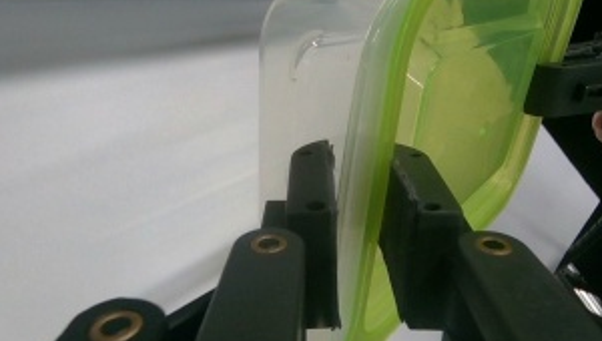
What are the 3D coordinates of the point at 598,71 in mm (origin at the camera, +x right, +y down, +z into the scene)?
(124, -42, 175)

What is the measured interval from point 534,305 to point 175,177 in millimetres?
196

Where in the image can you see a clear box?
[304,79]

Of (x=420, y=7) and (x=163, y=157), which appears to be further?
(x=163, y=157)

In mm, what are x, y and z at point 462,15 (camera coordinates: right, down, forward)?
(58, -56, 156)

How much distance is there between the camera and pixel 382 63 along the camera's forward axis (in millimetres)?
93

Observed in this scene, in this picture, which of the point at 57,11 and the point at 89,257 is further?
the point at 57,11

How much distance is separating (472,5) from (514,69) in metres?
0.043

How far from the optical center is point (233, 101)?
27.3cm

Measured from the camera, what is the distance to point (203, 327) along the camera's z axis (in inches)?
2.22

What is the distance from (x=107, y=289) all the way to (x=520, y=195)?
0.350 m

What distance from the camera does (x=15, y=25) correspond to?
22.5 centimetres

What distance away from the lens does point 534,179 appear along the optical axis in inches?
16.47

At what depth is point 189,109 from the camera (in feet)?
0.832

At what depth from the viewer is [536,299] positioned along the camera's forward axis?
0.060m

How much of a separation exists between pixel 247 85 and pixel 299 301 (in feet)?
0.782

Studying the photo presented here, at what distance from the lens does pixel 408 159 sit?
10.2 centimetres

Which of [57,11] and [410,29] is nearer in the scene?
[410,29]
